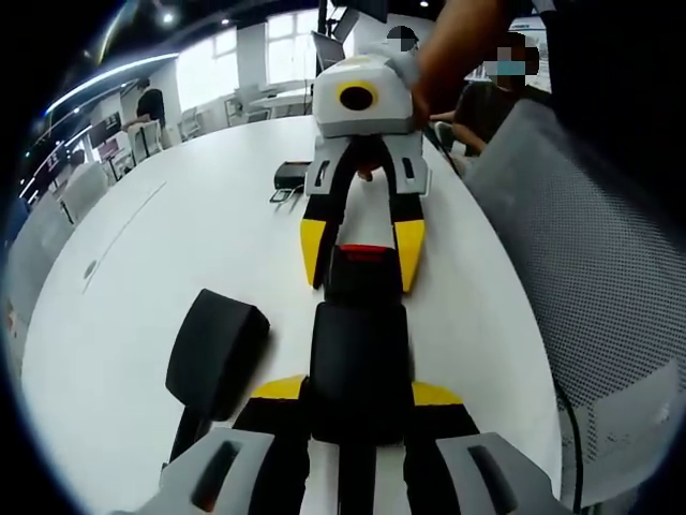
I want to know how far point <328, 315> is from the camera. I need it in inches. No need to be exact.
5

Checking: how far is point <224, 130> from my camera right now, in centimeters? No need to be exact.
61

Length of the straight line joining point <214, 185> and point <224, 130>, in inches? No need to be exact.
22

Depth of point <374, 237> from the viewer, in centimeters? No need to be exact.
21

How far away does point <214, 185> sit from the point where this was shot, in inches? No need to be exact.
12

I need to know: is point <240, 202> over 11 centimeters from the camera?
Yep.

